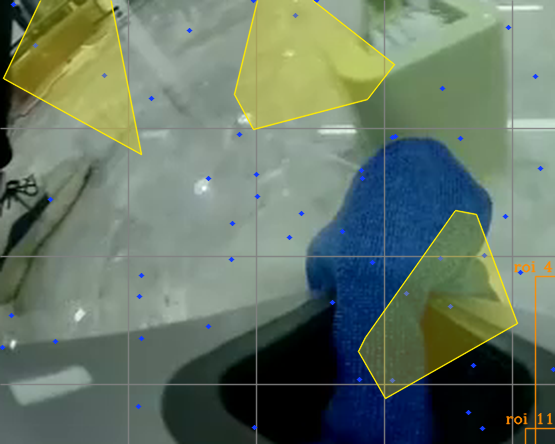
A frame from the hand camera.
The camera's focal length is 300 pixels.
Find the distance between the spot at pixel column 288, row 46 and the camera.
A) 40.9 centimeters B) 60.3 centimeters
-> A) 40.9 centimeters
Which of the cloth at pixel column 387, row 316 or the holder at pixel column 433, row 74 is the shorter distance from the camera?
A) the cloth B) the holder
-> A) the cloth
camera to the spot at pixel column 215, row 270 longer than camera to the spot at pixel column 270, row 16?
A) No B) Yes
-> A) No
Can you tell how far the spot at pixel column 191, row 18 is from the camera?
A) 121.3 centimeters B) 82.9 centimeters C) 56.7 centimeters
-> B) 82.9 centimeters
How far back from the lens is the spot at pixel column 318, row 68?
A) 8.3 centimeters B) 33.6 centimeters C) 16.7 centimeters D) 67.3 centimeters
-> B) 33.6 centimeters
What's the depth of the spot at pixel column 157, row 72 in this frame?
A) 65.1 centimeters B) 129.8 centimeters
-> A) 65.1 centimeters
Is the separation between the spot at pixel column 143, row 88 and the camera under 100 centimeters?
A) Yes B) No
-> A) Yes
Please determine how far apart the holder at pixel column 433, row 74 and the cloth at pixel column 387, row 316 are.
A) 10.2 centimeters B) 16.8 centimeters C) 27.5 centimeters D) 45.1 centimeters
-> A) 10.2 centimeters
